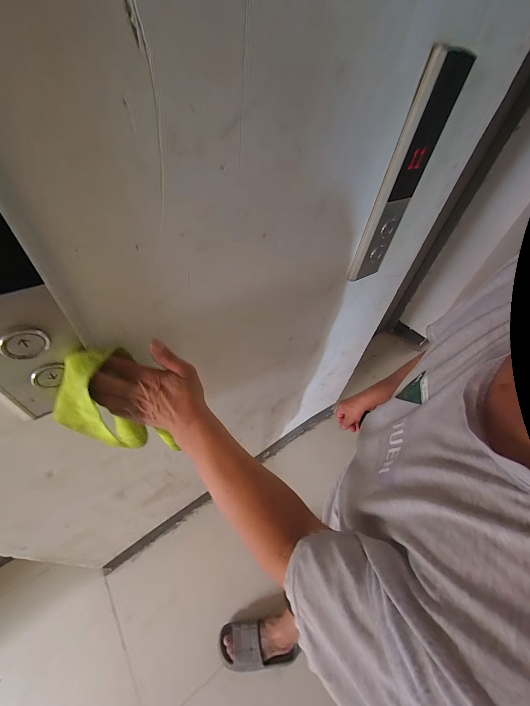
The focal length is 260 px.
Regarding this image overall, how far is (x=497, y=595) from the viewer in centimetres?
13.5

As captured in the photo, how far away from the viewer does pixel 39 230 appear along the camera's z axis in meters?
0.239

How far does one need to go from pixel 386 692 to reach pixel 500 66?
0.881 metres

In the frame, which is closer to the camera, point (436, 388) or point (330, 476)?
point (436, 388)

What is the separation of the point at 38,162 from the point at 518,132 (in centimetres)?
179.2

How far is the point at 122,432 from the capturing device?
0.418 meters

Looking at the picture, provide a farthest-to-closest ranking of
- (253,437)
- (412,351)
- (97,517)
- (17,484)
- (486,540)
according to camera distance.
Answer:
1. (412,351)
2. (253,437)
3. (97,517)
4. (17,484)
5. (486,540)

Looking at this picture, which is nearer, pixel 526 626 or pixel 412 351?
pixel 526 626

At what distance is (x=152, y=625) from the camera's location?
0.928 m

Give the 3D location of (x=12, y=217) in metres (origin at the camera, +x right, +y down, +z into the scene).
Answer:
(-0.209, -0.112, 0.217)

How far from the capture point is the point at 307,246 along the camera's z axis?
0.504 m

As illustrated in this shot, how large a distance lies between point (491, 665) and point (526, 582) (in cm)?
4.0

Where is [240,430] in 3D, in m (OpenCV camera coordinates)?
(-0.084, 0.264, 0.897)

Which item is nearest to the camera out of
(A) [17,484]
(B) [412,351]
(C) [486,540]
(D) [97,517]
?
(C) [486,540]

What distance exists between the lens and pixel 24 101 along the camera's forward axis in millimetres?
199

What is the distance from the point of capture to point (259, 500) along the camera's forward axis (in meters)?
0.324

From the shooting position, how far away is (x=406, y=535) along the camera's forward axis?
19.7 cm

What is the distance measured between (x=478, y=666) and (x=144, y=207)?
0.426 m

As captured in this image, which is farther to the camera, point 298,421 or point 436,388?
point 298,421

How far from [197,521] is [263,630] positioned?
44.0cm

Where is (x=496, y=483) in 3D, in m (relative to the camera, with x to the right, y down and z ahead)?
(0.138, 0.078, 0.156)

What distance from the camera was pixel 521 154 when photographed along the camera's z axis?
123.8 cm

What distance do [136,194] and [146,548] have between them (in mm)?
1277
